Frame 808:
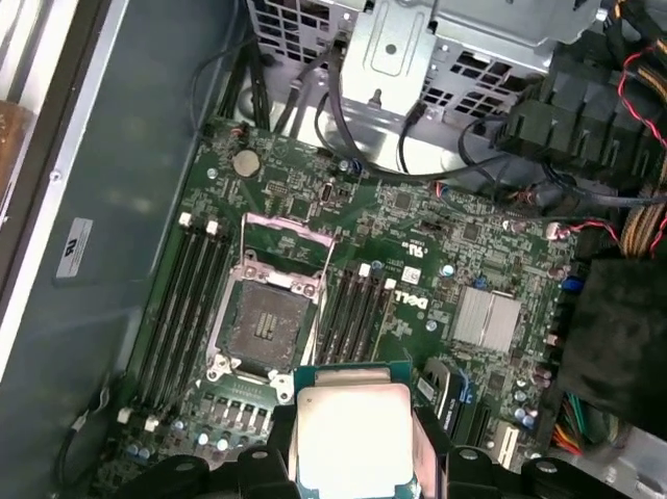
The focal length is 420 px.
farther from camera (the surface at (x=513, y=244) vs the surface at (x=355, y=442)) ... the surface at (x=513, y=244)
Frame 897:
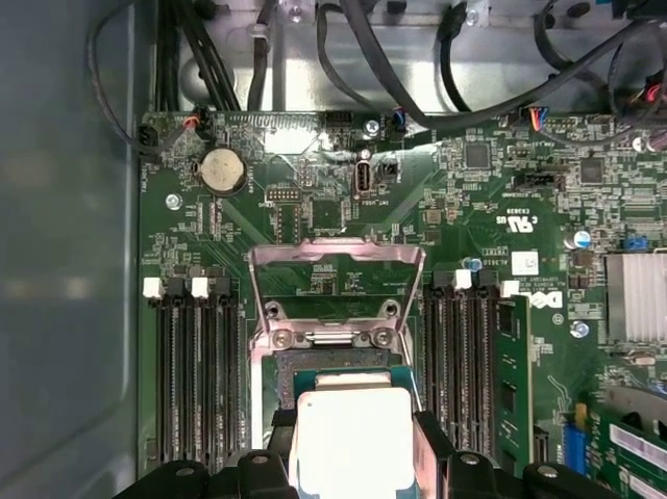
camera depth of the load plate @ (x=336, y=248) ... 14.1 centimeters
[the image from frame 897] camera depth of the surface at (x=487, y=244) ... 20.0 centimeters
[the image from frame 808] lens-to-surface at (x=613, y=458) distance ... 26.1 centimeters
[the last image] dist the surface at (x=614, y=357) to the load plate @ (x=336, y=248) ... 15.8 centimeters
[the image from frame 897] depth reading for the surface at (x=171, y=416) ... 18.9 centimeters
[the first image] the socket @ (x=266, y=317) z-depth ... 31.1 centimeters
